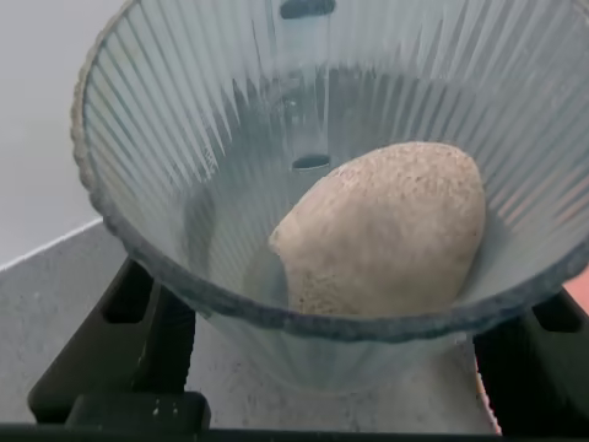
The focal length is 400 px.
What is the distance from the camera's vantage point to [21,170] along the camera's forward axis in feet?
1.252

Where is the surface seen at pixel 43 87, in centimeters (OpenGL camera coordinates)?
(-21.8, 11.6, -34.0)

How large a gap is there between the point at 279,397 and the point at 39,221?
0.325m

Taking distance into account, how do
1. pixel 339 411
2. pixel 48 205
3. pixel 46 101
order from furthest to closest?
pixel 48 205 → pixel 46 101 → pixel 339 411

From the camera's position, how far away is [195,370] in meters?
0.321

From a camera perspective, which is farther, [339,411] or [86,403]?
[339,411]

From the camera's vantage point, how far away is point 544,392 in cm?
7.1

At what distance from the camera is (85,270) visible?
0.420m

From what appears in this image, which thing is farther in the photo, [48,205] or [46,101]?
[48,205]

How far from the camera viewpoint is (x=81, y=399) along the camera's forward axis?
61 millimetres

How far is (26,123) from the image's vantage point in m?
0.355

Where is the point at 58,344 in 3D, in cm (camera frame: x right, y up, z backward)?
(-22.5, -11.8, -37.4)

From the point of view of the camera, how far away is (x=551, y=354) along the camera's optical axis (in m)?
0.072

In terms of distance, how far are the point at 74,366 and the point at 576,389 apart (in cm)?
8.6

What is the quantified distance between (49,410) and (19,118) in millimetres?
375

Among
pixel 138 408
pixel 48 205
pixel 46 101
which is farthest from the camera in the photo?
pixel 48 205

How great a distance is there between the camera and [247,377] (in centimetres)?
30.7

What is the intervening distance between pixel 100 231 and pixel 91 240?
13 mm

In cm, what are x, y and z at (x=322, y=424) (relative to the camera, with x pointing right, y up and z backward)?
(1.9, -14.1, -27.4)

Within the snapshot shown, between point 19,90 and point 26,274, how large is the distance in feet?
0.696

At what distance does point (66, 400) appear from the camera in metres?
0.063

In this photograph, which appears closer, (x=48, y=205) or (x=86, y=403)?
(x=86, y=403)

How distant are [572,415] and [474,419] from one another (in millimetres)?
222
